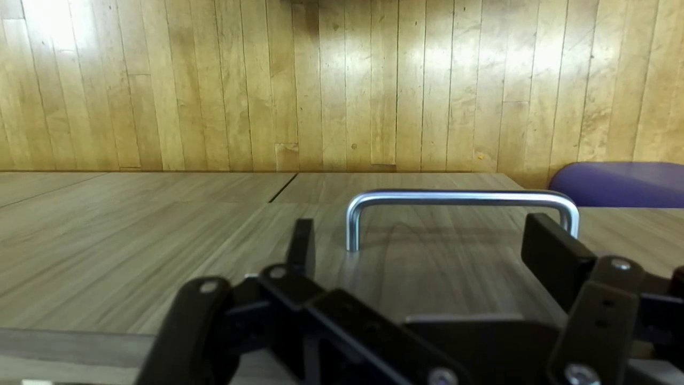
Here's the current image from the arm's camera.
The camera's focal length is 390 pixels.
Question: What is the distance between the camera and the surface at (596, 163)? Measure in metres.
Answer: 0.815 meters.

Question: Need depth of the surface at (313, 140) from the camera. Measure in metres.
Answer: 0.876 meters.

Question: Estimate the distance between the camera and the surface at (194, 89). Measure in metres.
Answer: 0.866 meters.

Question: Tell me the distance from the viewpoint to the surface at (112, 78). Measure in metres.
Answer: 0.876 meters.

